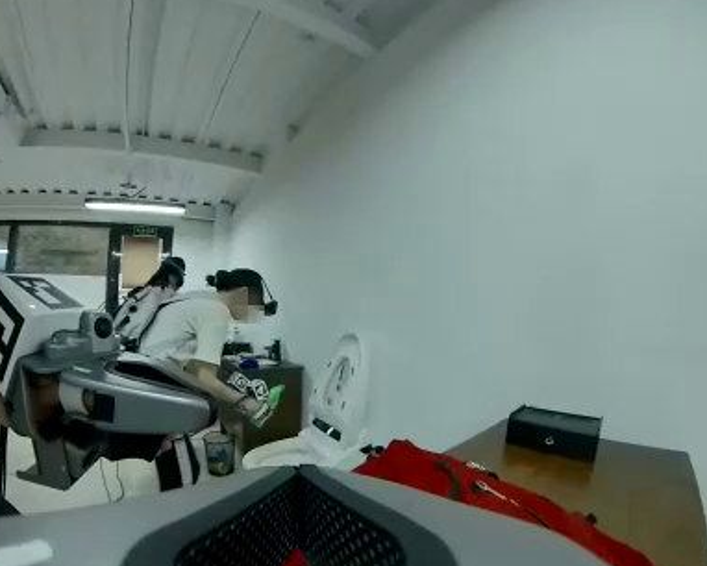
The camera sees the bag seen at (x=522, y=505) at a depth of 25.7 cm.
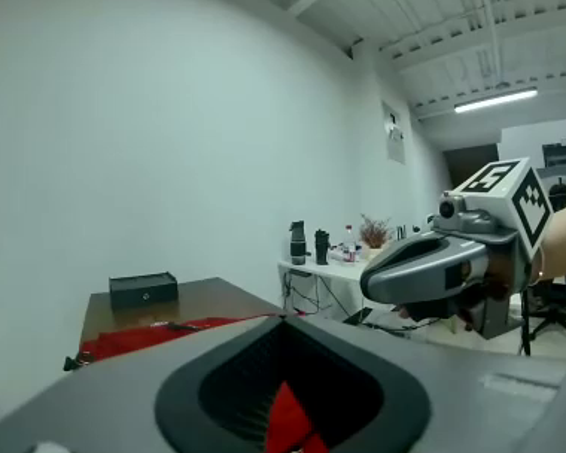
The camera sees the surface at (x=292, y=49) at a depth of 141.0 cm.
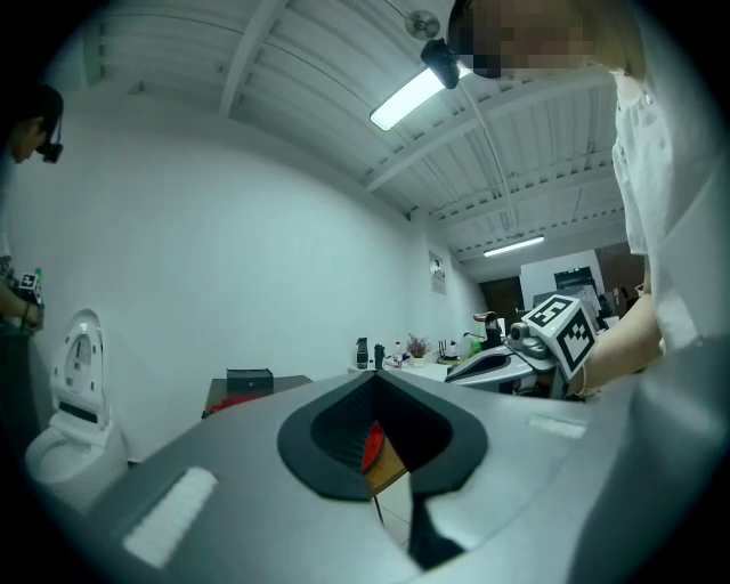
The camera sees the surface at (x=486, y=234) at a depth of 309.7 cm.
